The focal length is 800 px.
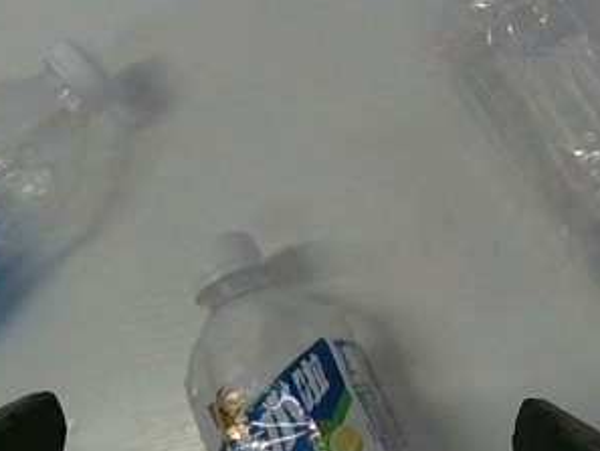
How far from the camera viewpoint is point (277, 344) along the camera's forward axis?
0.272 metres

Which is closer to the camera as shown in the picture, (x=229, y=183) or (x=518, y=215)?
(x=518, y=215)

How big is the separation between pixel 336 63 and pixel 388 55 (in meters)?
0.023

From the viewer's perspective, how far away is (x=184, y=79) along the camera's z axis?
0.370 metres

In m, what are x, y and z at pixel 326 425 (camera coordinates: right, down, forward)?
(0.009, 0.066, 0.257)

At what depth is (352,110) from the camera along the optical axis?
1.119 feet

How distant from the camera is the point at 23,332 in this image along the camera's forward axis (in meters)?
0.371

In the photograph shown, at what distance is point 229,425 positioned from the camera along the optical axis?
0.872 ft

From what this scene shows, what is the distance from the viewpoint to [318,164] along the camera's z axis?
1.119ft

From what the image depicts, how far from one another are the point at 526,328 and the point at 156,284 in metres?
0.160

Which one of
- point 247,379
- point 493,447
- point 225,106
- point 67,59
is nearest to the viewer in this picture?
point 247,379

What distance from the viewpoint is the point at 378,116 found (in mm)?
337

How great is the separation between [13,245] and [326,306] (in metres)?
0.154

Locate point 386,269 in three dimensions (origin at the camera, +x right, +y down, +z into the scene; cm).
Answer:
(3.5, 1.8, 32.3)

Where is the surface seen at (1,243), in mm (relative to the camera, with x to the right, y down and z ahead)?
(-132, 8, 353)

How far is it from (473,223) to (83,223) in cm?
17.9

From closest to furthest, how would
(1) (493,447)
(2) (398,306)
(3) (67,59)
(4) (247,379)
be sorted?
(4) (247,379), (1) (493,447), (2) (398,306), (3) (67,59)

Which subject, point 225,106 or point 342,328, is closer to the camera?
point 342,328

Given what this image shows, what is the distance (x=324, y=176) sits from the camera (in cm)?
33.9

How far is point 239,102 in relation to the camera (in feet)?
1.177

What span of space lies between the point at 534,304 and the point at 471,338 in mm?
27

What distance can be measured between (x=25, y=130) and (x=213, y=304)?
11.3 cm

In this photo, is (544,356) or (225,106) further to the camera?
(225,106)
